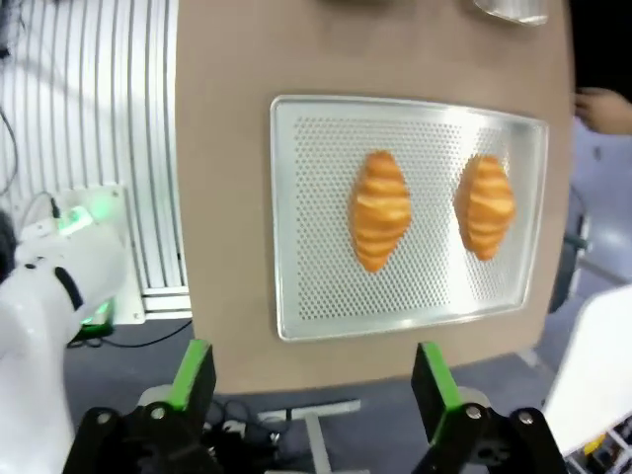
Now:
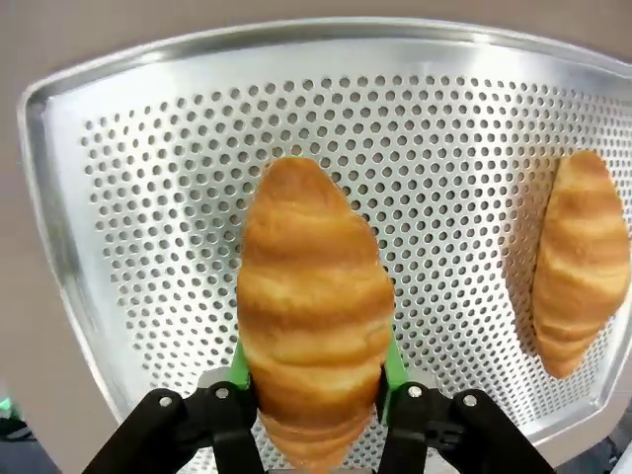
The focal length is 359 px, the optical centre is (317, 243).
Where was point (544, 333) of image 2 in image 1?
[473, 233]
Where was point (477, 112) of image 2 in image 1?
[445, 137]
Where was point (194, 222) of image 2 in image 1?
[338, 173]
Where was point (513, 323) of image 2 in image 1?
[460, 232]
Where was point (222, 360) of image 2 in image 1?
[337, 237]
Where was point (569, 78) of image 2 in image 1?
[486, 123]
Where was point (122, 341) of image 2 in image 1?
[291, 227]
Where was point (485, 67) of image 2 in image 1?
[448, 121]
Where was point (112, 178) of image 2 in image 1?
[304, 151]
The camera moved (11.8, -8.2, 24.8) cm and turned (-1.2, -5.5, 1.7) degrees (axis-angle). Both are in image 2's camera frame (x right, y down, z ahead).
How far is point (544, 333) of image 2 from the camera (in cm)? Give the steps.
In image 1: (473, 233)
Lens distortion: too large to triangulate
Depth ≈ 17.8 cm
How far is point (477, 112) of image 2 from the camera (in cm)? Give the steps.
In image 1: (445, 137)
Lens distortion: too large to triangulate
Depth ≈ 15.8 cm
